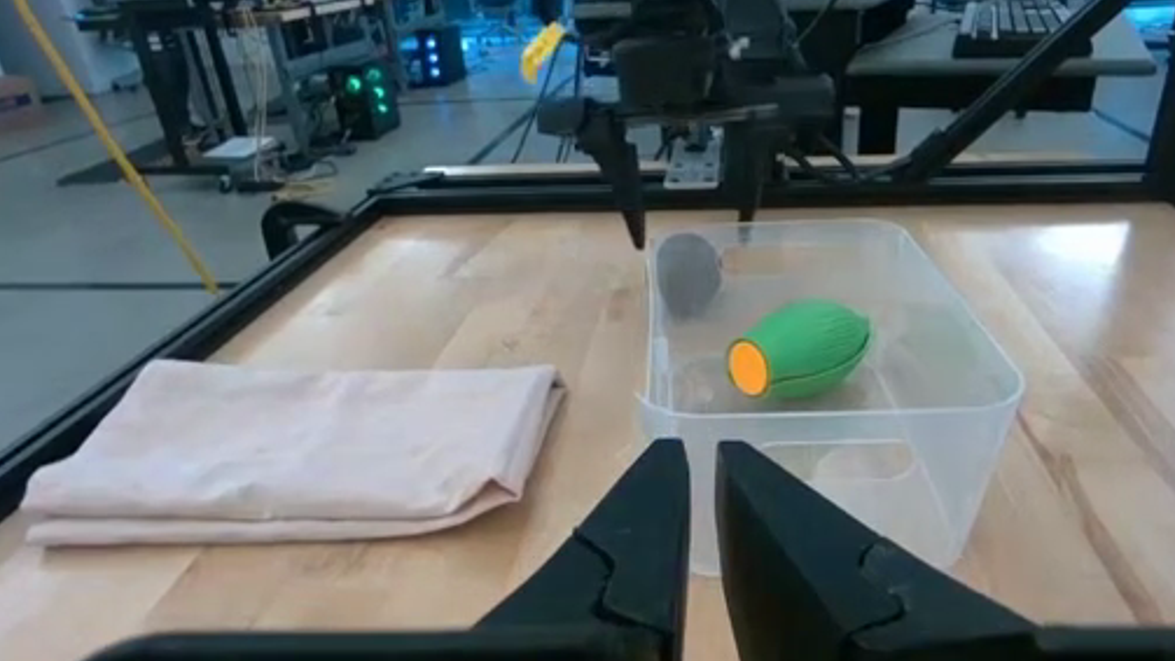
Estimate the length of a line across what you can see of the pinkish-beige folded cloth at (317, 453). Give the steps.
Physical size ≈ 22.5 cm
Edges: (71, 453), (538, 453)
Size in pixels = 538 - 71 = 467 px
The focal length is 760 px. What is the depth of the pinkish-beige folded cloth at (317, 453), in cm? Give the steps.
Distance = focal length * physical size / size in pixels = 760 * 22.5 / 467 = 36.6 cm
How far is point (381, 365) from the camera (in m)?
0.47
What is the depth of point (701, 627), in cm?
27.7
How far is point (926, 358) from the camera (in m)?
0.36
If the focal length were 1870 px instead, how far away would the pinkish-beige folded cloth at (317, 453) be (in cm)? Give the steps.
Distance = focal length * physical size / size in pixels = 1870 * 22.5 / 467 = 90.1 cm
